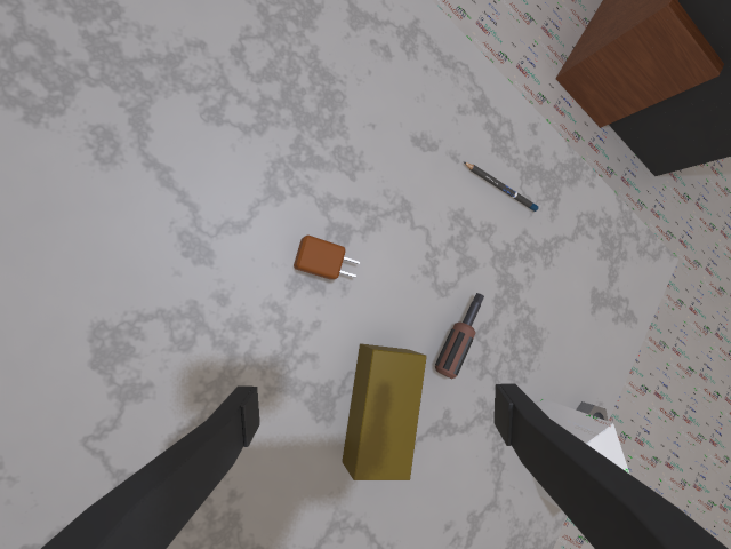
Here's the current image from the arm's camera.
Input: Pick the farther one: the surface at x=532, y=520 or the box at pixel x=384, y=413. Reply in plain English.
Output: The surface at x=532, y=520 is further away.
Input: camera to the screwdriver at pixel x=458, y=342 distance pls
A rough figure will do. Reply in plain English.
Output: It's about 363 millimeters away.
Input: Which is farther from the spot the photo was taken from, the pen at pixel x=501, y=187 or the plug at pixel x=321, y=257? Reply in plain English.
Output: The pen lies farther out.
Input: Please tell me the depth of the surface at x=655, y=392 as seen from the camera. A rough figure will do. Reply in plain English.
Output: Approximately 1694 millimeters.
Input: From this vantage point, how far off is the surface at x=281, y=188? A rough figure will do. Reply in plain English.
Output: Its depth is about 333 millimeters.
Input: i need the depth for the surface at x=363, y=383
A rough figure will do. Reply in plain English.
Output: It's about 324 millimeters away.
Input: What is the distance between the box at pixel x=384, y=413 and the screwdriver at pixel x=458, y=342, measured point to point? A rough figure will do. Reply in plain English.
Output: ~101 millimeters
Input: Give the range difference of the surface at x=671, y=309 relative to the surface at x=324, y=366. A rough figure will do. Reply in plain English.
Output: The surface at x=671, y=309 is 1410 millimeters farther back.
